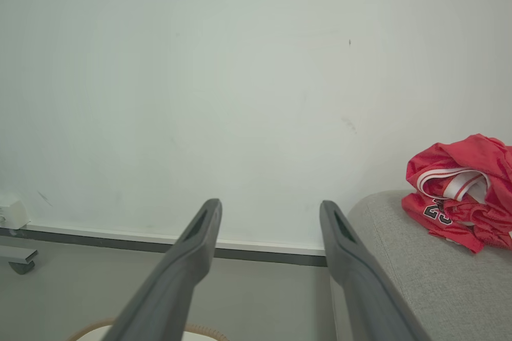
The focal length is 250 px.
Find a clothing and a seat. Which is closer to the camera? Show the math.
Clothing: pixel (492, 192), depth ~ 28.7 cm
Seat: pixel (458, 295), depth ~ 25.7 cm
Comparison: 25.7 < 28.7
Closer: seat
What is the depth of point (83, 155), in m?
0.679
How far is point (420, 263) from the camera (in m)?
0.308
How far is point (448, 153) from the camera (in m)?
0.326
